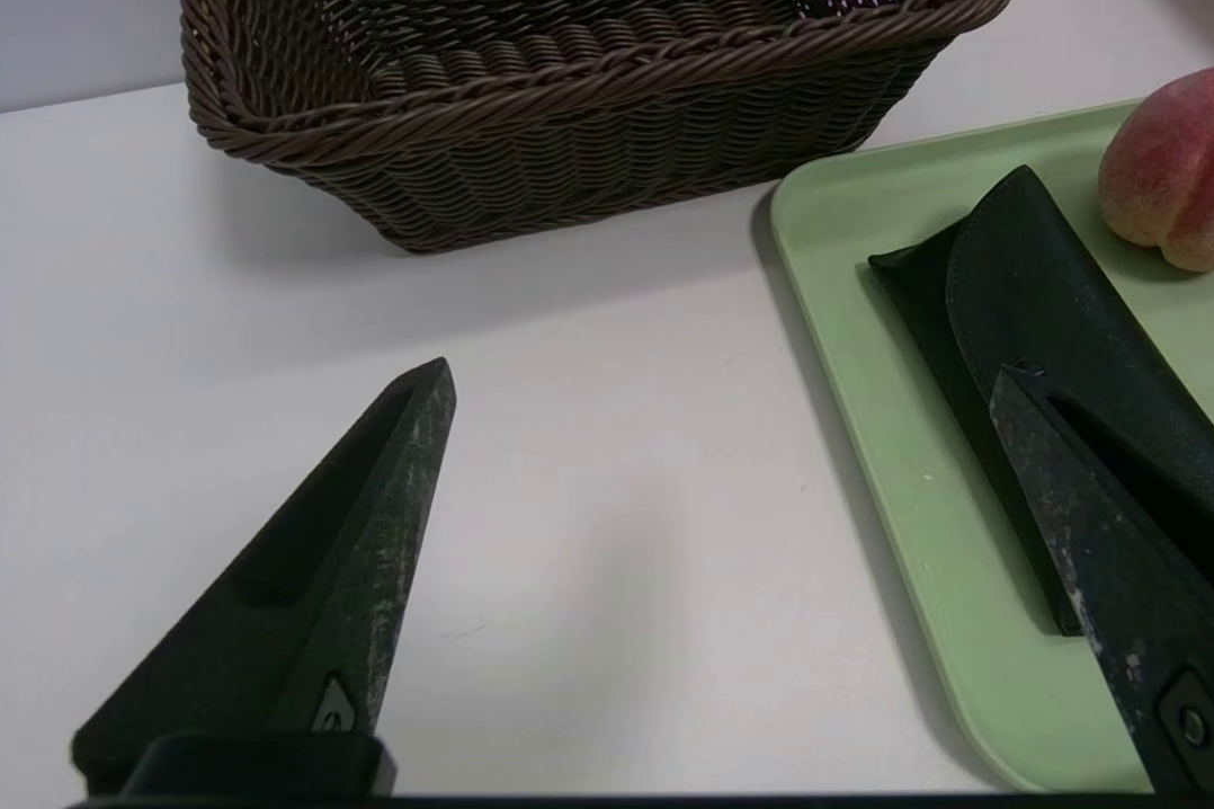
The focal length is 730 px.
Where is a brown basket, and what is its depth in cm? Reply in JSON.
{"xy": [492, 117], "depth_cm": 23.6}
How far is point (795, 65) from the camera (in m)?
0.248
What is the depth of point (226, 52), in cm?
25.0
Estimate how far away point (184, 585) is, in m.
0.263
